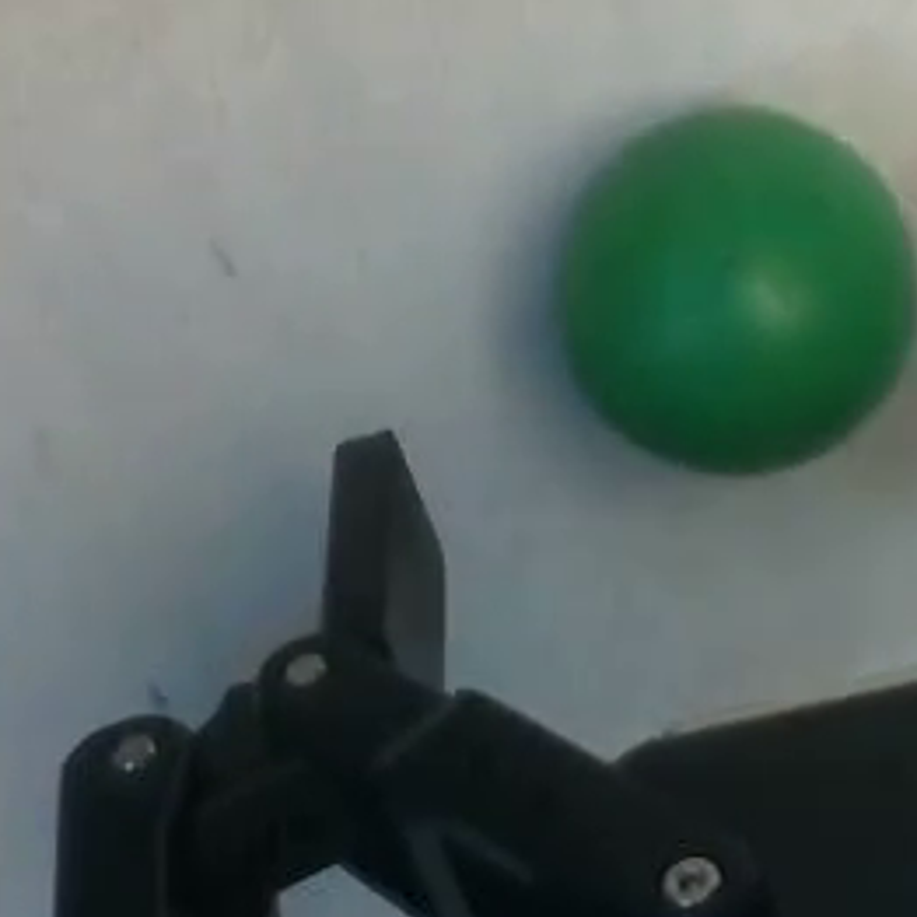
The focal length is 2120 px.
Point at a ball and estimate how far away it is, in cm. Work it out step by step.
Position in the image: (740, 285)
Edge pixels: (571, 208), (897, 371)
Size in the image = sqrt((897 - 571)^2 + (371 - 208)^2) = 364 px
True size: about 4.3 cm
Depth = focal length * true size / size in the image = 2120 * 4.3 / 364 = 25.0 cm
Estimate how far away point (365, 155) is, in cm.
26.5
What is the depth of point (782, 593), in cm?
31.0
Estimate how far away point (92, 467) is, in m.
0.287
